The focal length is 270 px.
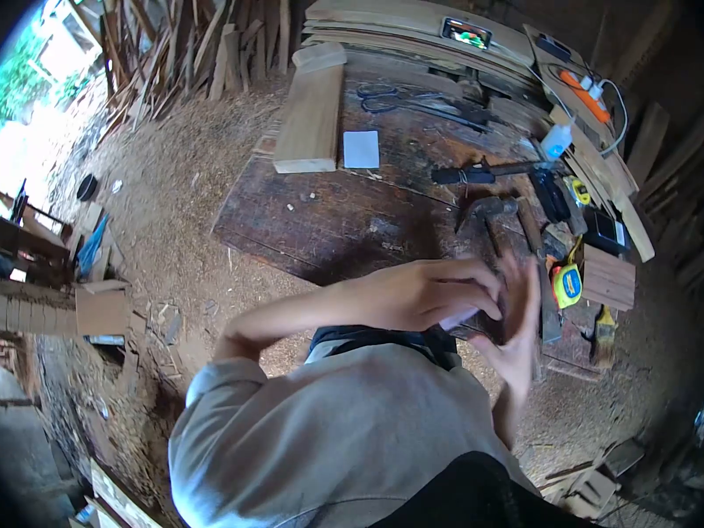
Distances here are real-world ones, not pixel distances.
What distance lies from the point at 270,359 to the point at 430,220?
1110mm

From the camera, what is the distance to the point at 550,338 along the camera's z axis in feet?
1.129

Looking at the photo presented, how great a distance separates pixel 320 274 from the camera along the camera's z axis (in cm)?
40.0

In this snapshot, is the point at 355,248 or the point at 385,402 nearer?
the point at 385,402

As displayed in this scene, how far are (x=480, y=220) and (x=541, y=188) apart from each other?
17.0cm

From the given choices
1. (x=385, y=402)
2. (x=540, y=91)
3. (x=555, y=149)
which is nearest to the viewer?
(x=385, y=402)

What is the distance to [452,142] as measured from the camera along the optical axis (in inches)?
17.53

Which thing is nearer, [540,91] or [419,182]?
[419,182]

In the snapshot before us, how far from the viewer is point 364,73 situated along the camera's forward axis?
0.504 meters

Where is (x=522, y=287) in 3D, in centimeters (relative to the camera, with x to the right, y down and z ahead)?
(20.4, 2.7, 27.6)

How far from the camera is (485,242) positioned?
40.1 centimetres

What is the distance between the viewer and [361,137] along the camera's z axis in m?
0.438

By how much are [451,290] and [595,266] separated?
1.206 feet

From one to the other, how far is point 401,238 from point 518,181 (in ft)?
0.878

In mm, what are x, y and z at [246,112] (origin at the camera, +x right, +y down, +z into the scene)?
(-728, -1035, 1525)

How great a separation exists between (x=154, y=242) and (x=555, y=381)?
2.536 metres

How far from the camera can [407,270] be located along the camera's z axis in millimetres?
232

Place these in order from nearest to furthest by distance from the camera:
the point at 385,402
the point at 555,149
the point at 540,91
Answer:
the point at 385,402 → the point at 555,149 → the point at 540,91

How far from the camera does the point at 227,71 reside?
4.851 ft

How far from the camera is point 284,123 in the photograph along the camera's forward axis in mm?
417

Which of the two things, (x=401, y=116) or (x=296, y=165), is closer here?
(x=296, y=165)

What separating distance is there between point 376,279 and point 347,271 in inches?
5.64

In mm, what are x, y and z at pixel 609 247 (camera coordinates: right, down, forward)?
(510, -37, 348)
